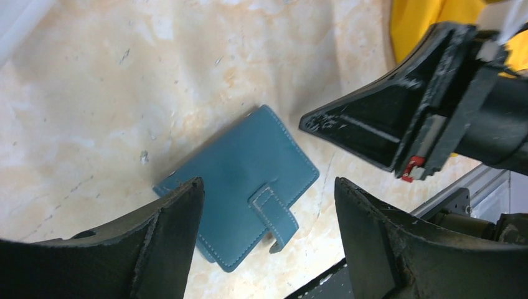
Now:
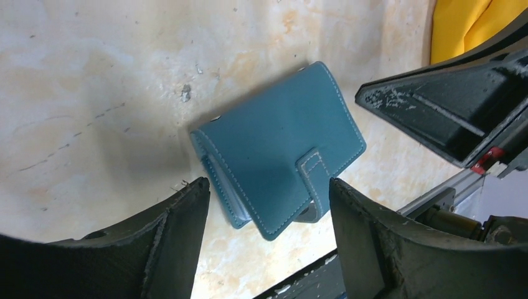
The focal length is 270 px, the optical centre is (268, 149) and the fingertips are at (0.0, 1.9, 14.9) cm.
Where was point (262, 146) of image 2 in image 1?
[213, 191]
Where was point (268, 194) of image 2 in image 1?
[222, 231]
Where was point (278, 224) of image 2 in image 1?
[235, 257]
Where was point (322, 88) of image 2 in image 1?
[268, 128]
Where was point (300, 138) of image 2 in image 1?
[250, 177]
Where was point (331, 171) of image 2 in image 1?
[285, 201]
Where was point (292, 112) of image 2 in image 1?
[240, 156]
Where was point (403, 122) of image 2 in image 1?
[339, 139]
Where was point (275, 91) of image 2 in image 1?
[222, 140]
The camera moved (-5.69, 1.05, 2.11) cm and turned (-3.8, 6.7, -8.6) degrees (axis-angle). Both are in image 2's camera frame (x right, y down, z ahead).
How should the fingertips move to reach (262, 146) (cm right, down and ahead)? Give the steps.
In image 1: (213, 191)
Lens distortion: small
Corrected for the turn = (213, 191) rotated by (3.8, -6.7, 8.6) degrees = (175, 163)
Shift in x = 175 − 262 = -87 px
Pixels from centre = 175 − 268 = -93 px
Depth = (focal length × move right − pixels from centre × move ahead) / shift = (270 × (-5.69) − (-93) × 2.11) / (-87) = (-1536.3 − (-196.23)) / (-87) = -1340.07 / (-87) = 15.4 cm
Right of the camera = (x − centre x) × depth / focal length = (262 − 268) × 15.4 / 270 = -0.3 cm
Down from the camera = (y − centre y) × depth / focal length = (146 − 149) × 15.4 / 270 = -0.2 cm
From the fingertips = (right, down, depth) − fingertips = (-0.3, -0.2, 15.4) − (0.0, 1.9, 14.9) = (-0.3, -2.1, 0.5) cm
If I closed now, would that point be between the fingertips? no
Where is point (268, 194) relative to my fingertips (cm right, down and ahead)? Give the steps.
In image 1: (222, 231)
Lens distortion: small
Corrected for the turn = (222, 231) rotated by (3.8, -6.7, 8.6) degrees = (179, 204)
Shift in x = 179 − 268 = -89 px
Pixels from centre = 179 − 268 = -89 px
Depth = (focal length × move right − pixels from centre × move ahead) / shift = (270 × (-5.69) − (-89) × 2.11) / (-89) = (-1536.3 − (-187.79)) / (-89) = -1348.51 / (-89) = 15.2 cm
Right of the camera = (x − centre x) × depth / focal length = (268 − 268) × 15.2 / 270 = 0.0 cm
Down from the camera = (y − centre y) × depth / focal length = (194 − 149) × 15.2 / 270 = 2.5 cm
From the fingertips = (right, down, depth) − fingertips = (0.0, 2.5, 15.2) − (0.0, 1.9, 14.9) = (0.0, 0.6, 0.3) cm
If I closed now, would that point be between the fingertips? yes
